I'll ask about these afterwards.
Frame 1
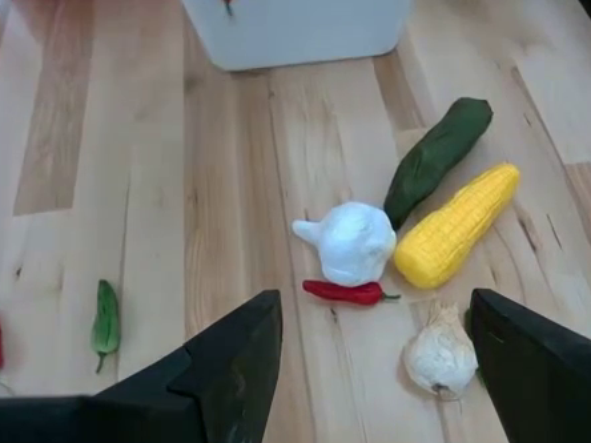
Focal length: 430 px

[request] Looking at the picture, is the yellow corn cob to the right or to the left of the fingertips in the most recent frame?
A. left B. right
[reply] B
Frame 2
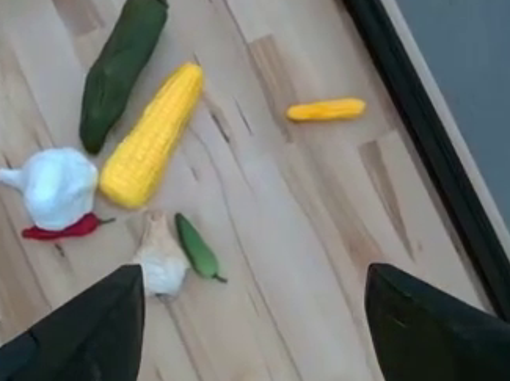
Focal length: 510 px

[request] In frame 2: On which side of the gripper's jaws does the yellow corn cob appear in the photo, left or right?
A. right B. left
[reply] B
